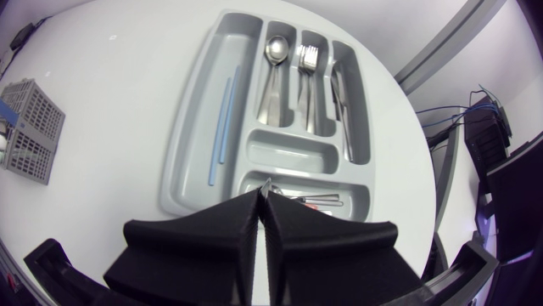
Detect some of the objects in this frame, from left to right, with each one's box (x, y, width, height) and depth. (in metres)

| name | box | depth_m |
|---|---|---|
| gray cutlery tray | [160, 10, 215, 212] | 0.263 |
| silver spoon | [257, 36, 32, 91] | 0.337 |
| silver spoon | [270, 184, 69, 18] | 0.266 |
| silver fork | [298, 45, 11, 83] | 0.318 |
| silver fork | [304, 46, 14, 87] | 0.347 |

